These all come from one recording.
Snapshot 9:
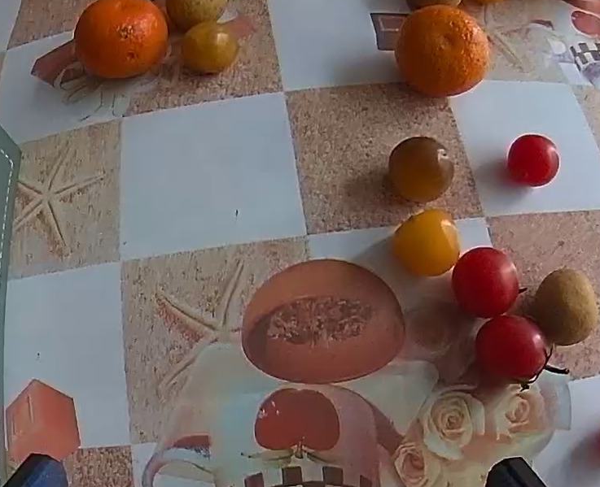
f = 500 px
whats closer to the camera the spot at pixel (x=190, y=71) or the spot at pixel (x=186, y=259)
The spot at pixel (x=186, y=259).
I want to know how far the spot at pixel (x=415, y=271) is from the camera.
Approximately 16.0 cm.
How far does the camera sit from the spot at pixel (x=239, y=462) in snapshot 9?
Approximately 14.4 cm.
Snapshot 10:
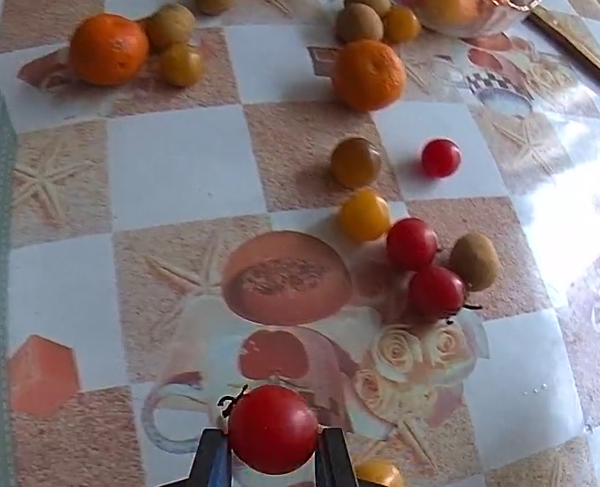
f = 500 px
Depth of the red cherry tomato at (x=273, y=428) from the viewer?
Approximately 10.8 cm.
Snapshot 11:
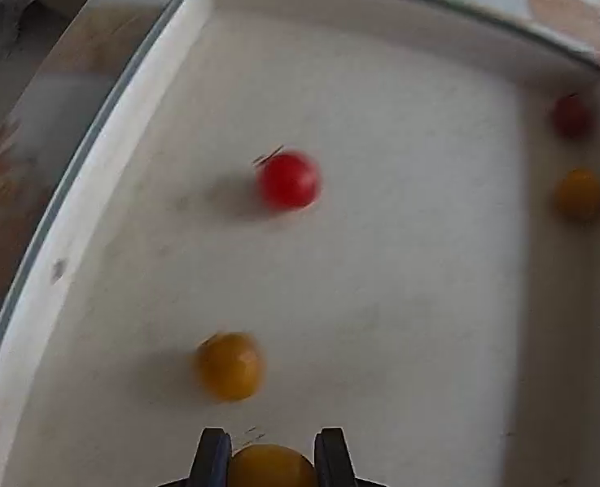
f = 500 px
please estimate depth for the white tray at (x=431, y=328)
Approximately 17.3 cm.
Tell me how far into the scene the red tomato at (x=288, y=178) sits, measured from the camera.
Approximately 17.6 cm.
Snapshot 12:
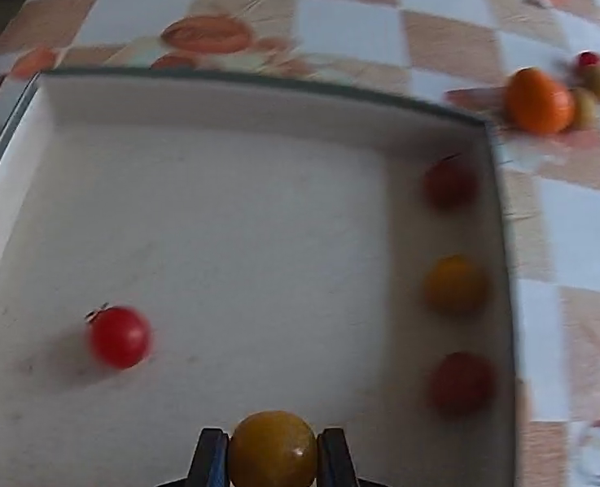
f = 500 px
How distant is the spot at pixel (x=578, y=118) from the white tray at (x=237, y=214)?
Approximately 19.8 cm.
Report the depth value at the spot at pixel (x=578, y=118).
Approximately 24.9 cm.
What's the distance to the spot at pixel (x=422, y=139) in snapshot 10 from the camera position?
Approximately 25.5 cm.
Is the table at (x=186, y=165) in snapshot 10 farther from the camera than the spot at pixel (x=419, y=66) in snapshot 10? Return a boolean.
False
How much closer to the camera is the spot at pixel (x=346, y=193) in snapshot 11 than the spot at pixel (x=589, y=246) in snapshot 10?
5.5 cm.
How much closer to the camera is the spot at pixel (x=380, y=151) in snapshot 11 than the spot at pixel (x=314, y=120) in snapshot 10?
3.7 cm.
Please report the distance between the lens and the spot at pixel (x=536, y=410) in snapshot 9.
Approximately 15.0 cm.
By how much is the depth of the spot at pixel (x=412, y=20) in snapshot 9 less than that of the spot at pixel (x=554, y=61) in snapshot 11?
4.5 cm.
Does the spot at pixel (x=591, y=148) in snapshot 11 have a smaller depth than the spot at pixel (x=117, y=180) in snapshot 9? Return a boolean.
False
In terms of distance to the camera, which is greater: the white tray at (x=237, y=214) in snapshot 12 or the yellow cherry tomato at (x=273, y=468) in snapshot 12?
The white tray.
